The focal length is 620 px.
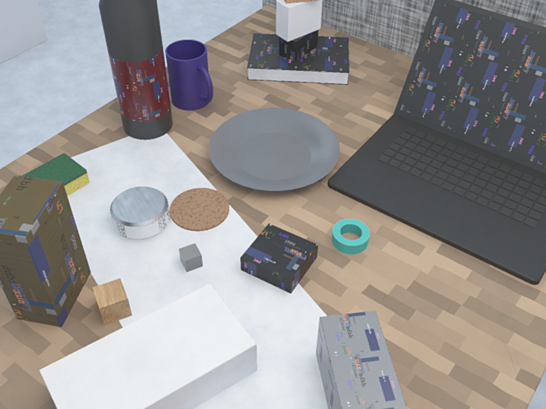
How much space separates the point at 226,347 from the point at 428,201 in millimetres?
418

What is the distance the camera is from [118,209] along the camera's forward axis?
0.91 metres

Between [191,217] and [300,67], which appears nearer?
[191,217]

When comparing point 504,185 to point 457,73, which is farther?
point 457,73

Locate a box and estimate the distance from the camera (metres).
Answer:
[158, 360], 0.698 metres

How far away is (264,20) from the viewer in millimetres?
1388

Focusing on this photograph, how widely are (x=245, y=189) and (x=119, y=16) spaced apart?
0.32m

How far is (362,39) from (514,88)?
0.42 m

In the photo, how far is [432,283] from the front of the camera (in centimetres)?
85.7

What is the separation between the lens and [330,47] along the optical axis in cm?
125.3

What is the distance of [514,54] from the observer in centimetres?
99.7

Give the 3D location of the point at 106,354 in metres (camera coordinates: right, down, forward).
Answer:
(-0.189, 0.170, 0.704)

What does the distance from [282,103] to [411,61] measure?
1.006 ft

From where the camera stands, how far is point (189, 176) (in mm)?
1011

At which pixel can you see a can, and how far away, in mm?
(140, 213), 900 mm

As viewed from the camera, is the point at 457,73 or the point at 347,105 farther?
the point at 347,105

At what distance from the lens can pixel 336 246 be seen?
0.90 metres

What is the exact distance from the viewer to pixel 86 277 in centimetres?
85.1

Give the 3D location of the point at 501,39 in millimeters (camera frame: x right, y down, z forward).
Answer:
(371, -267, 1004)
